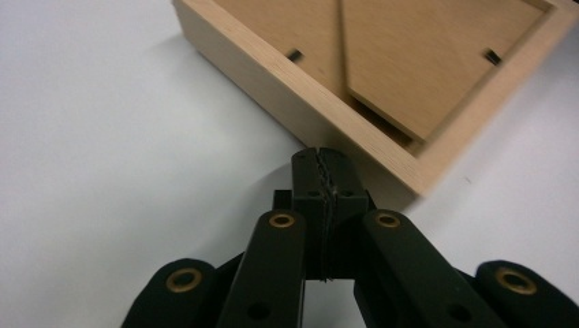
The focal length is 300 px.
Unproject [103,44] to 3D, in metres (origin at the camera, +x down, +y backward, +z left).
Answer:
(-0.059, -0.145, 0.092)

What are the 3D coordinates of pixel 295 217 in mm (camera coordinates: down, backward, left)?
(12, -68, -1)

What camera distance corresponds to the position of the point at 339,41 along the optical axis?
0.423 ft

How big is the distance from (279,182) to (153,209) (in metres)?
0.047

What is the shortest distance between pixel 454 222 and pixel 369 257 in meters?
0.062

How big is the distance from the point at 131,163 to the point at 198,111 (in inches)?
1.35

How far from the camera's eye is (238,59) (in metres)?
0.112

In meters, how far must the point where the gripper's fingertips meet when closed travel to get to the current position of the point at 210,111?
0.055

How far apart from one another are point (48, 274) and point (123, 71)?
89 mm

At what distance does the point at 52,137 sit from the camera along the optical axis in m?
0.120

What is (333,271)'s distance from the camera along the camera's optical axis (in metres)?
0.077

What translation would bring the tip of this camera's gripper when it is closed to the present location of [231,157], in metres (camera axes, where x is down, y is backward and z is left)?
(-0.010, -0.005, 0.033)

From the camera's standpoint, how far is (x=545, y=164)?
0.401ft

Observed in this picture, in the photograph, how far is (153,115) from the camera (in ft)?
0.416

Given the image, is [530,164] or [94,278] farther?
[530,164]

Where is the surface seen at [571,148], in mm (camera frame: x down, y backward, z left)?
(-7, -126, -121)

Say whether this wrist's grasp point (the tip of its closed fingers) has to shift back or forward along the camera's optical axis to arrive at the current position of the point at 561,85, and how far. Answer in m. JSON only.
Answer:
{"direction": "forward", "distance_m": 0.029}

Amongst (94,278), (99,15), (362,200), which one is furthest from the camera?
(99,15)

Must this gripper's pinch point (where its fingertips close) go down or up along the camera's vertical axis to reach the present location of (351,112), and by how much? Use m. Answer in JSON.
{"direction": "up", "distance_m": 0.023}

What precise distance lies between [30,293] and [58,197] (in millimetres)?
32

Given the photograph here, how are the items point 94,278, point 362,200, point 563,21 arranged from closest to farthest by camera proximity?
point 362,200
point 94,278
point 563,21

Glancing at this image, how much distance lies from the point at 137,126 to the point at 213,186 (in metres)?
0.044

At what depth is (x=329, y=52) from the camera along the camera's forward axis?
12.6cm

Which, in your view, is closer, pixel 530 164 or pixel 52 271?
pixel 52 271

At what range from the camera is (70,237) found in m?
0.103

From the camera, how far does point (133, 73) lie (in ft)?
0.450

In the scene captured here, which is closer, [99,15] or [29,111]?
[29,111]
